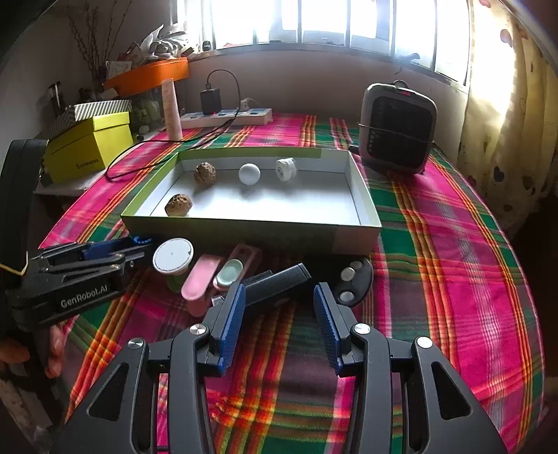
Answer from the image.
(1) What depth does the camera see the spot at 348,331 at in m?
Solution: About 0.076m.
(2) If you stretched a string from the spot at 391,126 straight to the spot at 288,216, how long would it be in m?
Solution: About 0.206m.
(3) From the camera, how far is the spot at 101,229 in m?
Solution: About 0.214m.
